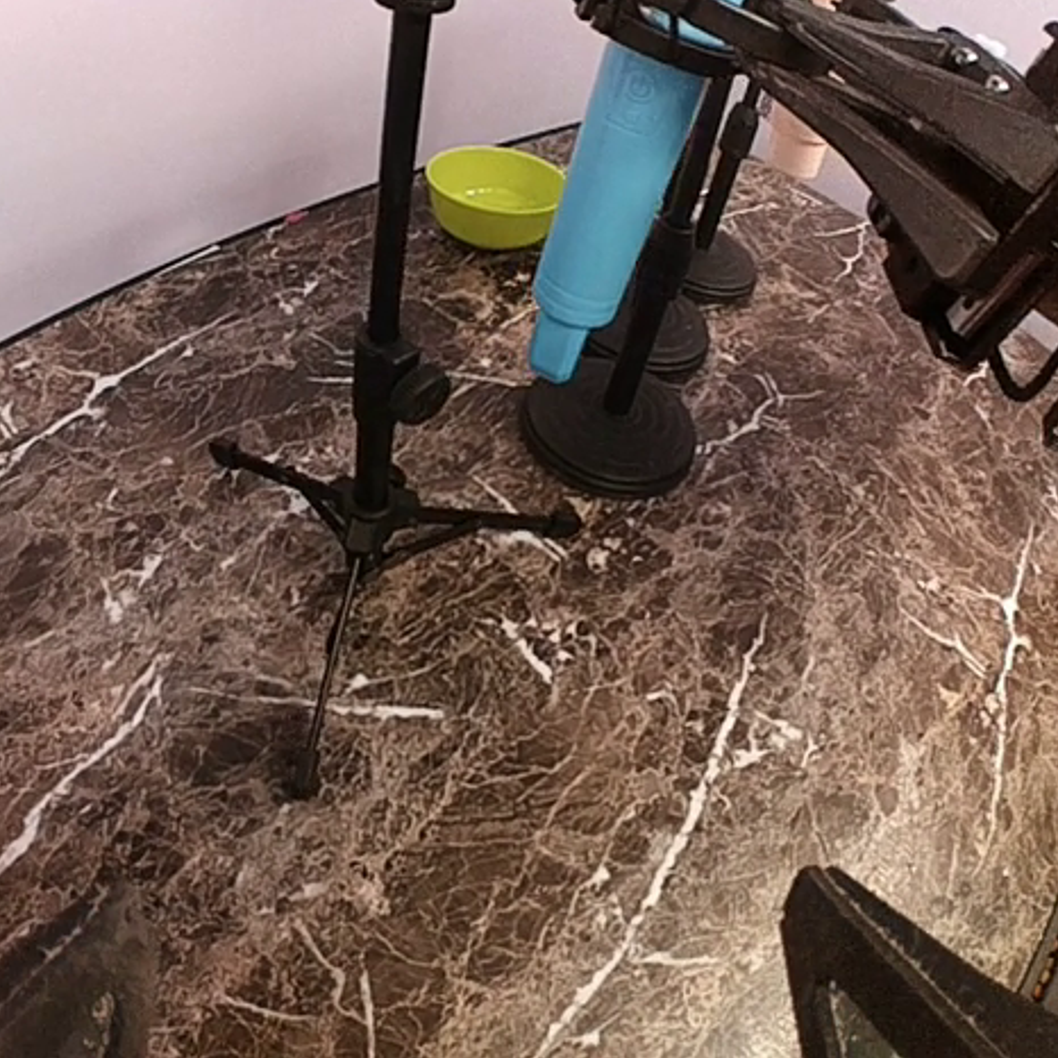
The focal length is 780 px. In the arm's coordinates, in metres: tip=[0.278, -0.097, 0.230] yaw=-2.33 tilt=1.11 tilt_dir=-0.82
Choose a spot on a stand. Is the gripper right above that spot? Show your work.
Stand: at (611, 430)
Going straight down, the gripper lands at: (400, 1016)
Error right in the picture ≈ 0.113 m
Error up in the picture ≈ 0.307 m
Picture right, in the arm's axes = (cos(yaw), sin(yaw)) = (cos(-2.33), sin(-2.33)) = (-0.688, -0.725)
Picture up, in the arm's axes = (-sin(yaw), cos(yaw)) = (0.725, -0.688)
Move = error right * picture right + error up * picture up = 0.113 * (-0.688, -0.725) + 0.307 * (0.725, -0.688) = (0.145, -0.293) m
New position = tip + move = (0.278, -0.097) + (0.145, -0.293) = (0.423, -0.390) m
Length of the move = sqrt(0.145^2 + (-0.293)^2) = 0.327 m
Lined up (within 0.02 m)? 0.327 >= 0.02, so no
